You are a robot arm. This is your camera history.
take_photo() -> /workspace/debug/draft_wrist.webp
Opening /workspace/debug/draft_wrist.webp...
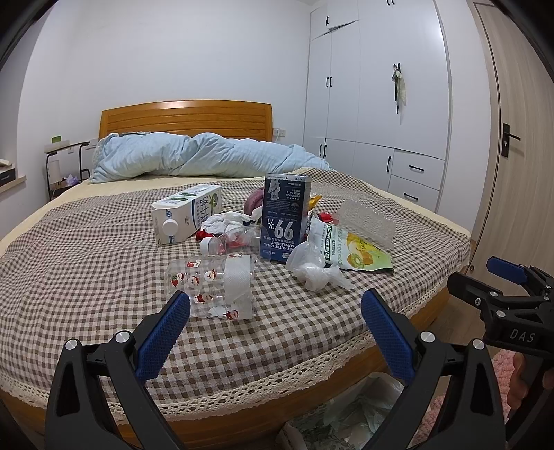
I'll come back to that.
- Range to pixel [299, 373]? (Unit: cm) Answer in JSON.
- {"value_cm": 19.5}
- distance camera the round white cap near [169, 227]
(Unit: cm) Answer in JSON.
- {"value_cm": 34.7}
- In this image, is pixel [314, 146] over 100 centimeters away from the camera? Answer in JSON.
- {"value": true}
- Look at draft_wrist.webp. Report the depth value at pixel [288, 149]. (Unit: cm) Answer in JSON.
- {"value_cm": 115.8}
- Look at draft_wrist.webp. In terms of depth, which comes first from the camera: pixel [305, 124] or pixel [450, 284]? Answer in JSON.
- {"value": "pixel [450, 284]"}
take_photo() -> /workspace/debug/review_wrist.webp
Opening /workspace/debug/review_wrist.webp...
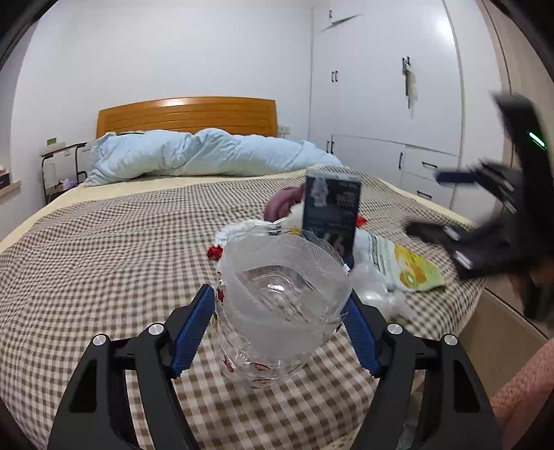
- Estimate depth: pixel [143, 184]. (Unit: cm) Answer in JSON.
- {"value_cm": 83.6}
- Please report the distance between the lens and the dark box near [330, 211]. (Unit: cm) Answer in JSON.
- {"value_cm": 21.9}
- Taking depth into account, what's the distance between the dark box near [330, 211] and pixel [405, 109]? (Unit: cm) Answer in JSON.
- {"value_cm": 149.3}
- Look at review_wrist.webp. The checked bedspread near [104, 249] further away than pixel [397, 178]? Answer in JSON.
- {"value": false}
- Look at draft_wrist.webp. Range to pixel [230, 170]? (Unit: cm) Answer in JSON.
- {"value_cm": 100.6}
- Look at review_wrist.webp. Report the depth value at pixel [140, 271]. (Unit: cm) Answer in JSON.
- {"value_cm": 24.0}
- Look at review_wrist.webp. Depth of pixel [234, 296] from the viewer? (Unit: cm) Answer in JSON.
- {"value_cm": 9.2}
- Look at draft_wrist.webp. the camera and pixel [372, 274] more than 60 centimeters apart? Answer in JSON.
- {"value": false}
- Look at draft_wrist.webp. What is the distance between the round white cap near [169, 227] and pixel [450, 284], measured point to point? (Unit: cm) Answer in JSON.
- {"value_cm": 39.9}
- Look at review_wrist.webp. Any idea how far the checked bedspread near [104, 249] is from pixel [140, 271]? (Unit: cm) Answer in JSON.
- {"value_cm": 15.4}
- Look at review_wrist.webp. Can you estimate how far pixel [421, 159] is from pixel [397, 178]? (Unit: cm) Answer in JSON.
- {"value_cm": 25.5}
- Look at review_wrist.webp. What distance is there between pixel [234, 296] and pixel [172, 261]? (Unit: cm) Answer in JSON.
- {"value_cm": 23.1}
